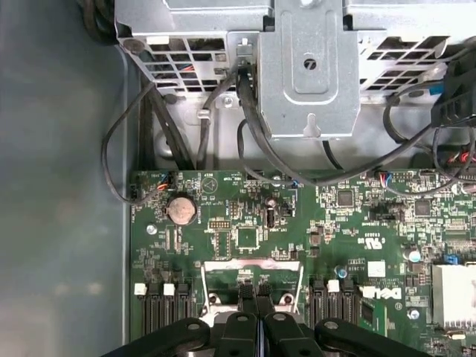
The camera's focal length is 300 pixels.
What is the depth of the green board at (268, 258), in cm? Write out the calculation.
Actual span: about 22.5 cm
Endpoints: (131, 251), (430, 267)
Apparent span = sqrt((430 - 131)^2 + (267 - 251)^2) = 299 px
Distance from the camera = focal length * actual span / apparent span = 300 * 22.5 / 299 = 22.6 cm
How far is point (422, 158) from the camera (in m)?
0.235
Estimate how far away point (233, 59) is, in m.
0.173
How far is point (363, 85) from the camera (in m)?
0.218
